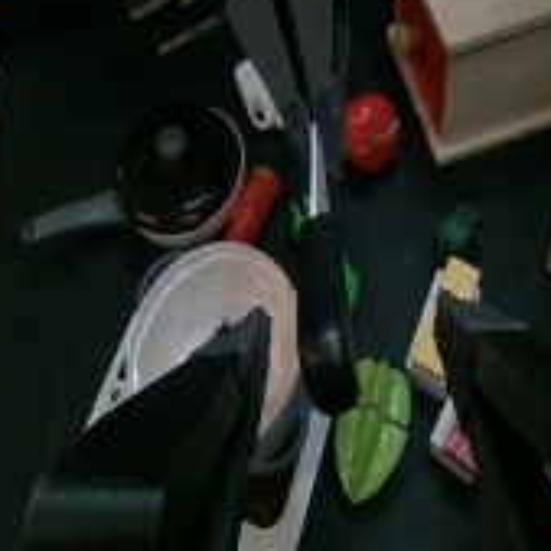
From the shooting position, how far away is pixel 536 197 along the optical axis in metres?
0.56

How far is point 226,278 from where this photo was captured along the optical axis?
471 mm

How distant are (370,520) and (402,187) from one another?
0.967 feet

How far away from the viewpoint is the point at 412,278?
54.3 centimetres

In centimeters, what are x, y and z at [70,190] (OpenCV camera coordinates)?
(-26.3, -8.2, 68.7)

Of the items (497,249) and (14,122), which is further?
(14,122)

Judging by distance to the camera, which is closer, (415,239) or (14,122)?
(415,239)

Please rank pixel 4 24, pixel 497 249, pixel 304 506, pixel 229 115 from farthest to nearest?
pixel 4 24 > pixel 229 115 > pixel 497 249 > pixel 304 506

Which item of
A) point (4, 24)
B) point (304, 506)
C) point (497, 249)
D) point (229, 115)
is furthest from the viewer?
point (4, 24)

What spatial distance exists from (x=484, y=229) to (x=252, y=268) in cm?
27.2

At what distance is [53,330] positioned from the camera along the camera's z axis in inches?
23.40

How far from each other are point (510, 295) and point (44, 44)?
0.75 m

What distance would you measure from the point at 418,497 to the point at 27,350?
0.43 m

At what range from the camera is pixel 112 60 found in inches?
31.29

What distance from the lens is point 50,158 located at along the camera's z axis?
28.32 inches

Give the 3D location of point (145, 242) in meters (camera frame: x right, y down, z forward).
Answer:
(-0.153, -0.029, 0.627)

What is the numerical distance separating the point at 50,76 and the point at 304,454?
2.012 feet

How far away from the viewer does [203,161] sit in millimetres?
604

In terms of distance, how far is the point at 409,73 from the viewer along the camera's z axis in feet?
2.19

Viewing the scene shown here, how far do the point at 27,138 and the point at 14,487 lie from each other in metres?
0.38

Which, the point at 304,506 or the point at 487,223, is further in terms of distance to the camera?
the point at 487,223

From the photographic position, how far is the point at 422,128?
0.64 meters

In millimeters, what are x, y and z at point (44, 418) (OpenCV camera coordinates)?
(-235, 110, 550)
